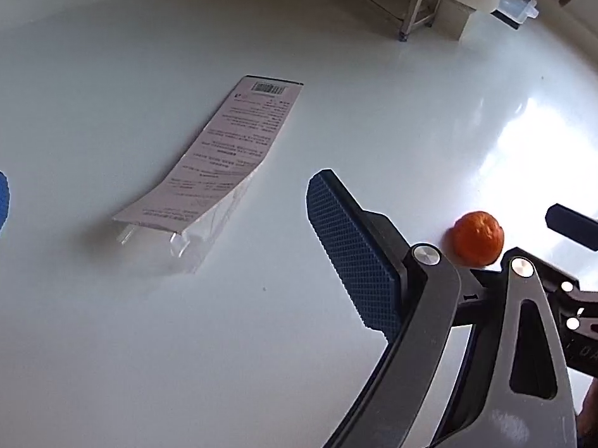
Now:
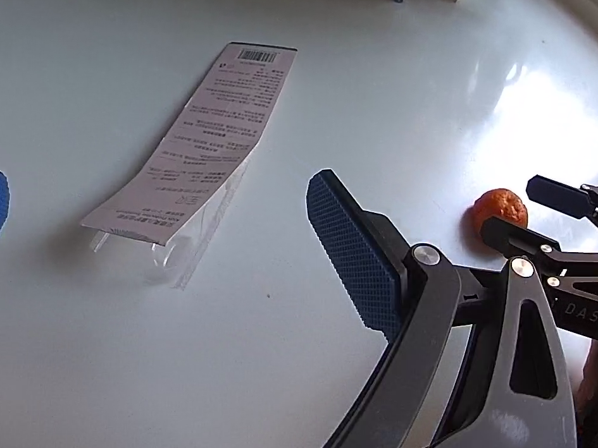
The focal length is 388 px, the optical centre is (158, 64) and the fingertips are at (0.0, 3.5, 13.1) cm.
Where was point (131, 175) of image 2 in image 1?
[155, 183]
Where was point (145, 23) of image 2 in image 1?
[171, 55]
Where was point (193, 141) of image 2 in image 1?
[209, 158]
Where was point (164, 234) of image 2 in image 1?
[181, 226]
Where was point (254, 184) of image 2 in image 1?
[258, 195]
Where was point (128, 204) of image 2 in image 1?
[153, 204]
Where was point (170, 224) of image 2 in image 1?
[186, 219]
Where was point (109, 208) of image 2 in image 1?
[137, 207]
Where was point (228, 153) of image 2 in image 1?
[237, 168]
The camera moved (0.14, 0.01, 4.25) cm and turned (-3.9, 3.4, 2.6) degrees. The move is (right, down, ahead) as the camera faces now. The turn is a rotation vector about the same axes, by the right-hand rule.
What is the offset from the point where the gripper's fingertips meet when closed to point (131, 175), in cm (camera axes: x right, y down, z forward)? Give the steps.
In image 1: (155, 183)
Lens distortion: too large to triangulate
Depth by eye: about 21.0 cm
Right of the camera: about -1.5 cm
Down from the camera: about 6.2 cm
From the fingertips = (right, down, depth) - fingertips = (-1.5, 6.2, 21.0) - (0.0, 3.5, 13.1) = (-1.5, 2.7, 7.9) cm
Between the fingers? no
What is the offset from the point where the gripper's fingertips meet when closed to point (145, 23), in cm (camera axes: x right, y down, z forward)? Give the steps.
In image 1: (171, 55)
Lens distortion: small
Without the rotation = (171, 55) rotated by (3.9, -3.4, -2.6) degrees = (147, 28)
Parallax in y = 28 - 23 = 5 px, too small to triangulate
Depth by eye: about 30.9 cm
Right of the camera = (x - centre x) * depth / focal length = (145 - 158) * 30.9 / 388 = -1.0 cm
Down from the camera = (y - centre y) * depth / focal length = (23 - 64) * 30.9 / 388 = -3.3 cm
From the fingertips = (right, down, depth) - fingertips = (-1.0, -3.3, 30.9) - (0.0, 3.5, 13.1) = (-1.0, -6.8, 17.8) cm
Between the fingers? no
